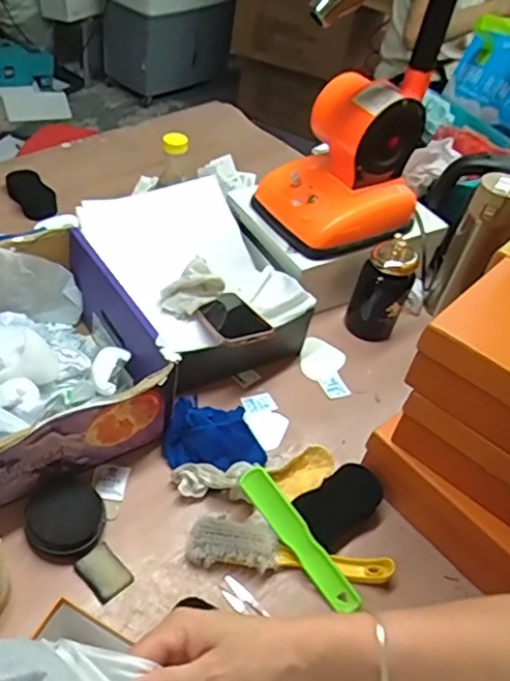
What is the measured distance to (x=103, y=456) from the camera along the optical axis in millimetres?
775

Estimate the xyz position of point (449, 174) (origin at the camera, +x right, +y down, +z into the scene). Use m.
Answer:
(0.320, -0.276, 1.116)

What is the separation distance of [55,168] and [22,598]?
91.2 cm

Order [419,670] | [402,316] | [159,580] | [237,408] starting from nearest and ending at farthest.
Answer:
[419,670] → [159,580] → [237,408] → [402,316]

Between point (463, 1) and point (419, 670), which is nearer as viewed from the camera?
point (419, 670)

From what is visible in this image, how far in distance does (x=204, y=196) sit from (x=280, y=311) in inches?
10.24

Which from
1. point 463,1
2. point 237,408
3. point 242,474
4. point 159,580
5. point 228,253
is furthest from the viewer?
point 463,1

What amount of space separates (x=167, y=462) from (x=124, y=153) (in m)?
0.768

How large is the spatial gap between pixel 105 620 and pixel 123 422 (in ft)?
0.732

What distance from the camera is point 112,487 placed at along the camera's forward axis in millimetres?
761

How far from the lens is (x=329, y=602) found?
2.333ft

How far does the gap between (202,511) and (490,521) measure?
0.326 metres

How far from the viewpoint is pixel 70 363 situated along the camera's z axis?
2.755 feet

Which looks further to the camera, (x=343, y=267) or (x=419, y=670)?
(x=343, y=267)

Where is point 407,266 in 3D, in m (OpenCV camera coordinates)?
(0.215, -0.105, 0.948)

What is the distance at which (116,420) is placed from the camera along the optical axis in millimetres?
728

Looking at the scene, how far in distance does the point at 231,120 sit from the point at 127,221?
1.892ft

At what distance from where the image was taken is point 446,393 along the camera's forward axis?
687mm

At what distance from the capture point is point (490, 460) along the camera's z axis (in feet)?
2.256

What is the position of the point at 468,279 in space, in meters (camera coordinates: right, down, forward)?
(0.346, -0.097, 1.094)

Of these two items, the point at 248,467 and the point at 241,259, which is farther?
the point at 241,259

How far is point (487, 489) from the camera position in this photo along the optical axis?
0.706 metres

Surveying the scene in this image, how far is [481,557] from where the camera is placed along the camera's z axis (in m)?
0.738
